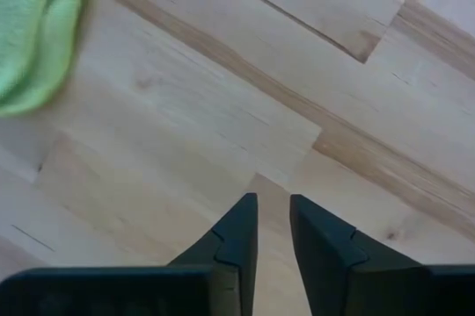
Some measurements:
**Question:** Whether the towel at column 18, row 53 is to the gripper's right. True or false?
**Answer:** False

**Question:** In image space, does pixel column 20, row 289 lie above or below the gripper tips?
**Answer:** Below

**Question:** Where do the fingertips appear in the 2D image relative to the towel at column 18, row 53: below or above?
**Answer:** Below

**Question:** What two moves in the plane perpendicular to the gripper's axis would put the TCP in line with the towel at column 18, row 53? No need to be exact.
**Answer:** Left by 6 inches; up by 2 inches

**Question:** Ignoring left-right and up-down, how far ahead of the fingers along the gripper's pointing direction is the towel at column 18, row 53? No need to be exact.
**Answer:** Approx. 4 inches

